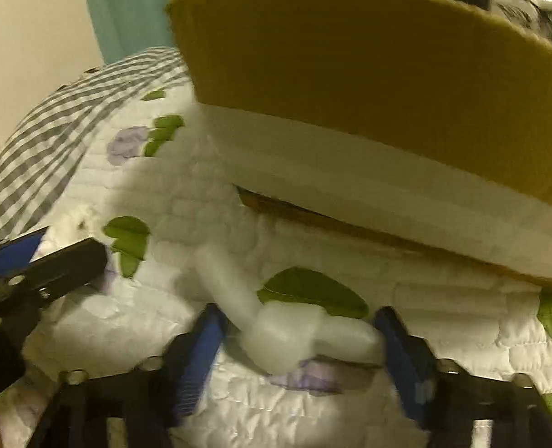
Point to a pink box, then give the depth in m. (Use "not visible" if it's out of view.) not visible
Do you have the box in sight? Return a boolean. True
